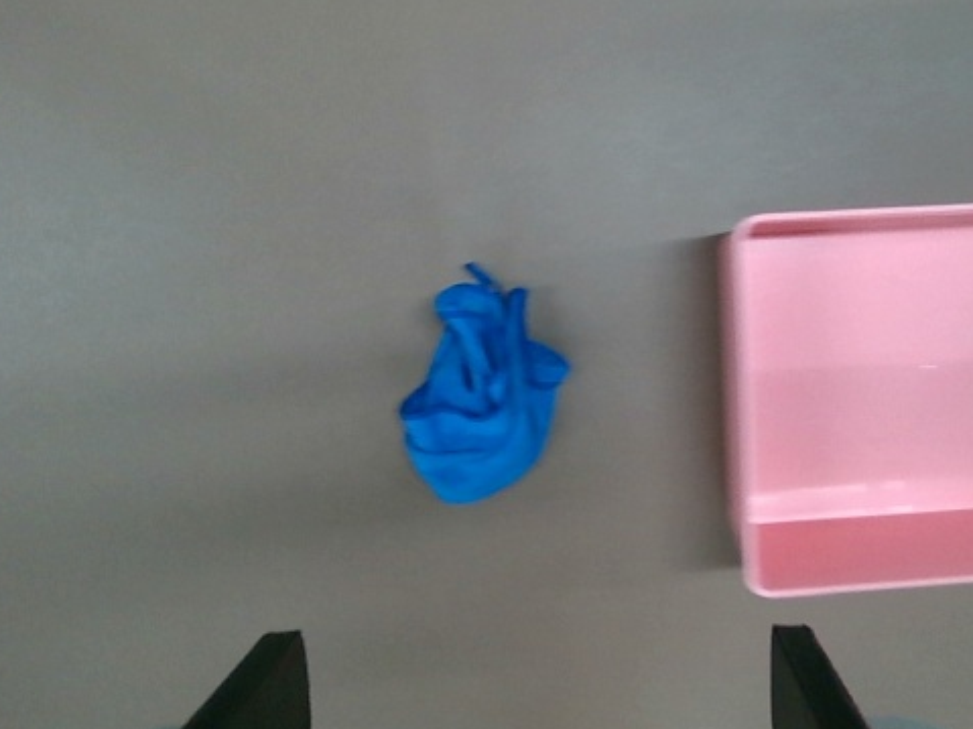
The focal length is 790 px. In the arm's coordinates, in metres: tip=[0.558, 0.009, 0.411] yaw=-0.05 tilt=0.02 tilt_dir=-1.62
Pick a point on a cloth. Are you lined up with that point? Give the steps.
Cloth: at (476, 423)
Going straight down, the gripper lands at: (571, 364)
Error right in the picture ≈ -0.065 m
Error up in the picture ≈ -0.035 m
Picture right, in the arm's axes = (cos(yaw), sin(yaw)) = (cos(-0.05), sin(-0.05)) = (0.999, -0.050)
Picture up, in the arm's axes = (-sin(yaw), cos(yaw)) = (0.050, 0.999)
Move = error right * picture right + error up * picture up = -0.065 * (0.999, -0.050) + (-0.035) * (0.050, 0.999) = (-0.067, -0.032) m
Goal = tip + move = (0.558, 0.009) + (-0.067, -0.032) = (0.491, -0.023) m
Distance to move = sqrt((-0.067)^2 + (-0.032)^2) = 0.074 m
Lined up (within 0.02 m)? 0.074 >= 0.02, so no
